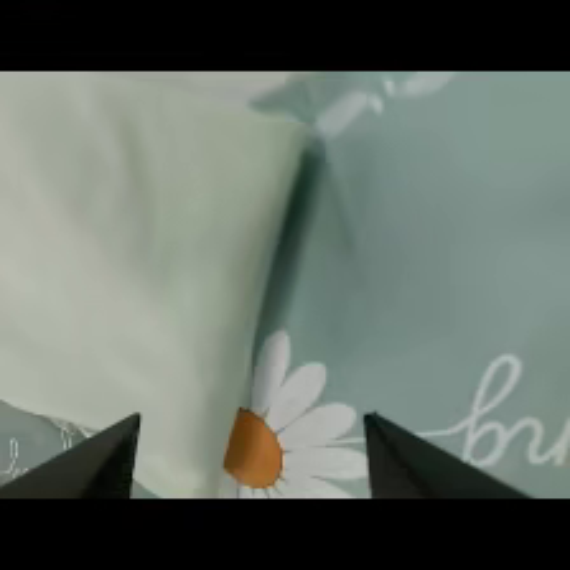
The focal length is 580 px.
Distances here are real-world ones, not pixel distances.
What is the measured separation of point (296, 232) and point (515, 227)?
0.081 meters

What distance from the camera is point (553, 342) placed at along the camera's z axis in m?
0.189

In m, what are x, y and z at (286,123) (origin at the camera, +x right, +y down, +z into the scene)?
(0.014, -0.071, 0.215)

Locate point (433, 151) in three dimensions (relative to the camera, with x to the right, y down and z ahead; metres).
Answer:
(0.062, -0.055, 0.194)

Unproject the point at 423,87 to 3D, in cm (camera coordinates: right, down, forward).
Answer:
(5.7, -7.4, 19.0)

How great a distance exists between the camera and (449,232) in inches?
7.82

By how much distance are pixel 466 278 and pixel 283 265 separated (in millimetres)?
73

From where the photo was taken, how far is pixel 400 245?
0.210 m

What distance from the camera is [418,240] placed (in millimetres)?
206

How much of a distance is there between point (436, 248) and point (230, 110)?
0.096m

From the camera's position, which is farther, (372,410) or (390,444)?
(372,410)

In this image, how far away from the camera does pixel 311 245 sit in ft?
0.759

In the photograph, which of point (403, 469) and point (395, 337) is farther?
point (395, 337)

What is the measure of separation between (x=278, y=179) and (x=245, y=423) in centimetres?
10.6

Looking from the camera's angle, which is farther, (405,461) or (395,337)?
(395,337)

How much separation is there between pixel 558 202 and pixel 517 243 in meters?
0.017

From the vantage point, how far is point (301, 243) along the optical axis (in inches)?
9.20

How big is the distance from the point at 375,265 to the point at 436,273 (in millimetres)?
23

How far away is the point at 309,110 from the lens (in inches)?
8.48

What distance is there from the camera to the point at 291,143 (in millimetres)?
218

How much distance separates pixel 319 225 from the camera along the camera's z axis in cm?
22.7
